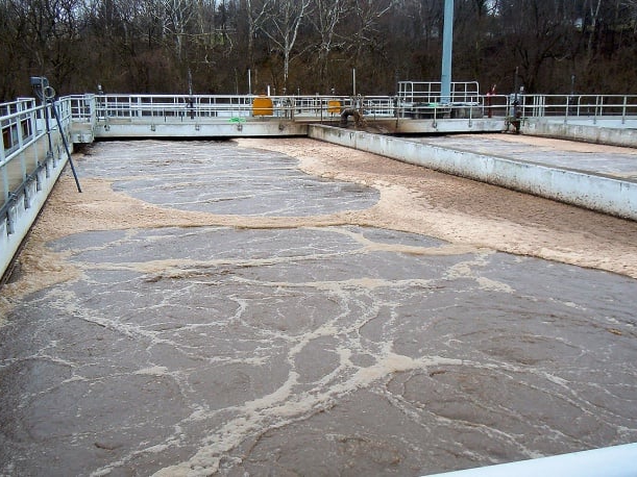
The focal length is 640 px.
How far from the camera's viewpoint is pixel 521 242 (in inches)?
319

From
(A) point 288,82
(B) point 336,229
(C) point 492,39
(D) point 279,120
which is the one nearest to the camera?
(B) point 336,229

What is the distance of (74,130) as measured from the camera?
69.6 feet

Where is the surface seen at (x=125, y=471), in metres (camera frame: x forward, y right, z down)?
(3.32, -1.00, 1.21)

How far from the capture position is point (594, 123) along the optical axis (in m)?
27.7

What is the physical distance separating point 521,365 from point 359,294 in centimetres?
191

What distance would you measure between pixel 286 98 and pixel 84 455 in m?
24.2

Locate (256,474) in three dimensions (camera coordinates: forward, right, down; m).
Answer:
(3.32, -0.32, 1.22)

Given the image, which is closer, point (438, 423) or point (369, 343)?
point (438, 423)

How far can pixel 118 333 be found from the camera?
5173 mm

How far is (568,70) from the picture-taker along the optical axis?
49.2 m

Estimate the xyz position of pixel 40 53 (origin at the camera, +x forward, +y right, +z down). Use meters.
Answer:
(38.02, -16.54, -11.00)

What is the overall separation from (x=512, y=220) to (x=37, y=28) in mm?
38017

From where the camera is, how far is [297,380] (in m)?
4.37

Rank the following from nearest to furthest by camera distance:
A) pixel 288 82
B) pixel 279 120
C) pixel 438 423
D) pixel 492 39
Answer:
pixel 438 423, pixel 279 120, pixel 288 82, pixel 492 39

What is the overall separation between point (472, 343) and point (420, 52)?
5439 cm

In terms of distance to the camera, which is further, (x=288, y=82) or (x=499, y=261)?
(x=288, y=82)

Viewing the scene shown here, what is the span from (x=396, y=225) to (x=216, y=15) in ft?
187

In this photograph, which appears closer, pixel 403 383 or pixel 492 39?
pixel 403 383

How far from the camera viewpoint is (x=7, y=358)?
4.66 m

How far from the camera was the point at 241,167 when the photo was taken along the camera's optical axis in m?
15.7

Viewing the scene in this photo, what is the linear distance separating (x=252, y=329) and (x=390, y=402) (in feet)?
5.16

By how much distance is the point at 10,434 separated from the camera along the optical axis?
3661 millimetres
